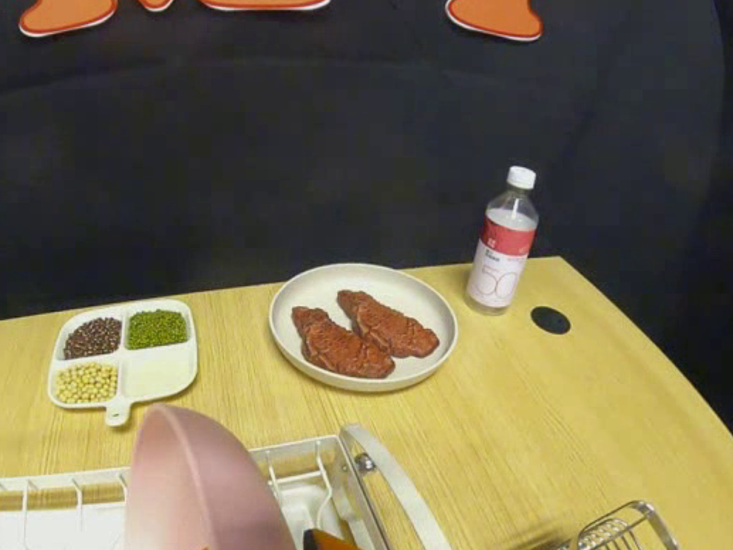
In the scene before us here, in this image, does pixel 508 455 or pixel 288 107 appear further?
pixel 288 107

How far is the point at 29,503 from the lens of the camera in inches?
9.21

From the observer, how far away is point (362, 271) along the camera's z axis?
0.56 metres

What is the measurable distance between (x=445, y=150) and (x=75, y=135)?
0.46 metres

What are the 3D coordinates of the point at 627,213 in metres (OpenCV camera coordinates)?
(0.475, -0.144, 0.740)

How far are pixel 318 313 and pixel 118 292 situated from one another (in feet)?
0.97

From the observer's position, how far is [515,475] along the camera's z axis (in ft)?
1.12

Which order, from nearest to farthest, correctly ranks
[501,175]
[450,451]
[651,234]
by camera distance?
[450,451], [501,175], [651,234]

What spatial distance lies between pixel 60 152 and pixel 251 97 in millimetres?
236

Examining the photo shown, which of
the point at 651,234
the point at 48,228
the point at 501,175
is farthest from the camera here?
the point at 651,234

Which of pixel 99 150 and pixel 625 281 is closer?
pixel 99 150

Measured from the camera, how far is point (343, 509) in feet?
0.88

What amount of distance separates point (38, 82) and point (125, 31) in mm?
119

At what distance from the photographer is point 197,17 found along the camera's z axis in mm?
415

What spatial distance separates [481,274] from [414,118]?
9.25 inches

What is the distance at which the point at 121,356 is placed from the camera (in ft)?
1.30

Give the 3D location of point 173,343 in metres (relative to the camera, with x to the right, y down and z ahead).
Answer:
(-0.191, 0.076, 0.429)

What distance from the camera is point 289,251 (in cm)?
61.6

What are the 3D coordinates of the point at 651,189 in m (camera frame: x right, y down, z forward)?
(0.527, -0.199, 0.720)

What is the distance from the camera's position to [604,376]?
18.43 inches

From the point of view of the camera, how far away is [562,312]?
0.58 meters

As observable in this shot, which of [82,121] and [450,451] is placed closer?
[450,451]

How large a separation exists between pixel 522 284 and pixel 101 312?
1.790ft
